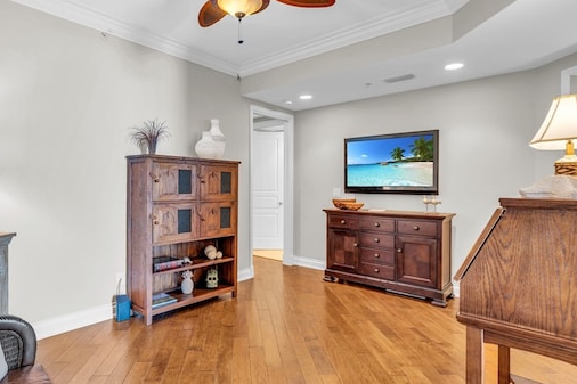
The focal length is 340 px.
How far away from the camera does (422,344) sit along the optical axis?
2754 millimetres

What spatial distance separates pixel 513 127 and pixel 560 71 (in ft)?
2.00

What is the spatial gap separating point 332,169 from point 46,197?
11.5 ft

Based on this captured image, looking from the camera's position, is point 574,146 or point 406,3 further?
point 406,3

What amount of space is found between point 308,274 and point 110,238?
8.82ft

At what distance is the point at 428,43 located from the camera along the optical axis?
297 cm

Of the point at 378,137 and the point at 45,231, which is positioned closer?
the point at 45,231

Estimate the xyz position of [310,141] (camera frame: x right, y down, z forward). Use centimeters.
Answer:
(32, -76, 516)

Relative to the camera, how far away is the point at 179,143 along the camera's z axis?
3622 mm

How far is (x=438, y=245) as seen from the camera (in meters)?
3.69

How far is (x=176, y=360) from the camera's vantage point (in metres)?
2.35

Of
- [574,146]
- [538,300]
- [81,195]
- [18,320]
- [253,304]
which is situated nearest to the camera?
[538,300]

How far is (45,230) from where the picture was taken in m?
2.61

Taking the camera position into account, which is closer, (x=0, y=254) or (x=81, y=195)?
(x=0, y=254)

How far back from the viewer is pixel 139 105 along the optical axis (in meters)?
3.23

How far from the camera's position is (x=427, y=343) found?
2777 millimetres

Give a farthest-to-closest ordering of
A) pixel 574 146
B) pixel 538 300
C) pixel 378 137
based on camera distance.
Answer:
pixel 378 137
pixel 574 146
pixel 538 300

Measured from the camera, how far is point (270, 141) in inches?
255

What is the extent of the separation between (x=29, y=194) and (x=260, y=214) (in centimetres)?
420

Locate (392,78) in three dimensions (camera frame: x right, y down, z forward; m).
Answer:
(1.11, -1.23, 3.74)

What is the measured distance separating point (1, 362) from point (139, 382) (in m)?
1.07

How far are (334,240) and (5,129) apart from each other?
3530mm

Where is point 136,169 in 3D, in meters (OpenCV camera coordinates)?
(-1.42, -0.21, 3.07)
